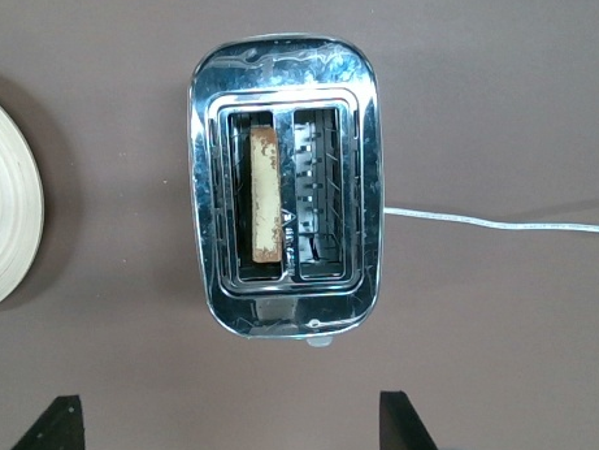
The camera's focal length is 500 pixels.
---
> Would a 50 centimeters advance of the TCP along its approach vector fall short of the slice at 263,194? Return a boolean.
false
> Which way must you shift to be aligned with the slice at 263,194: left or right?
Looks like right.
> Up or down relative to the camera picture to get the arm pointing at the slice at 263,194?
Up, in the camera frame.
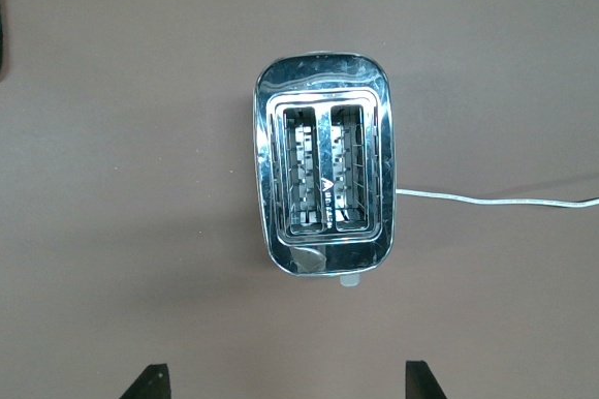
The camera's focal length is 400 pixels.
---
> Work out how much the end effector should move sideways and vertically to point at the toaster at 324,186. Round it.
Move the gripper 3 centimeters right and 7 centimeters up.
